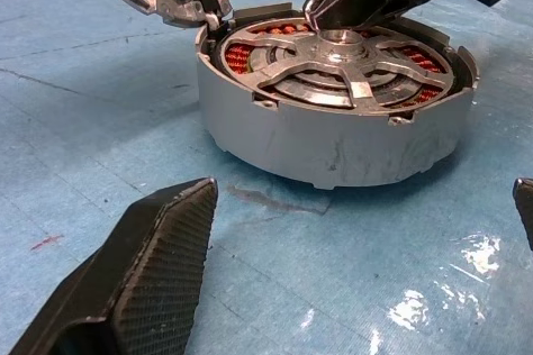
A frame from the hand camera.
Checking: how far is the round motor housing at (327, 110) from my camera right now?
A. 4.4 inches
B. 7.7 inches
A.
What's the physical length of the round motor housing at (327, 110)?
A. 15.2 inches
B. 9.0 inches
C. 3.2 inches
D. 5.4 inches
C.
